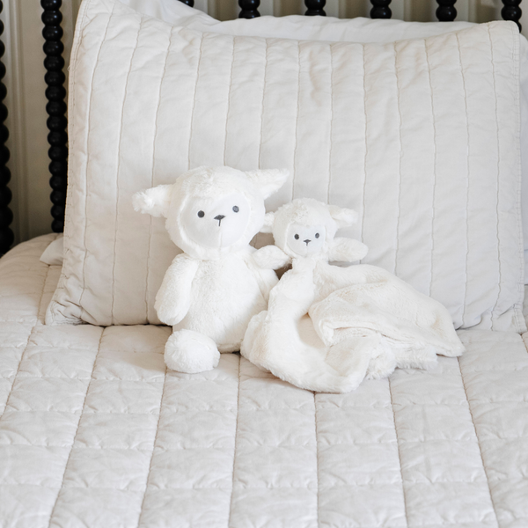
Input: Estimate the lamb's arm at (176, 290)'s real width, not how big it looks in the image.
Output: 0.05m.
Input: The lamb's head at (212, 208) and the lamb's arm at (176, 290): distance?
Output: 0.14m.
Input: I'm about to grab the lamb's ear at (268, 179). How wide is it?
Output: 0.04m.
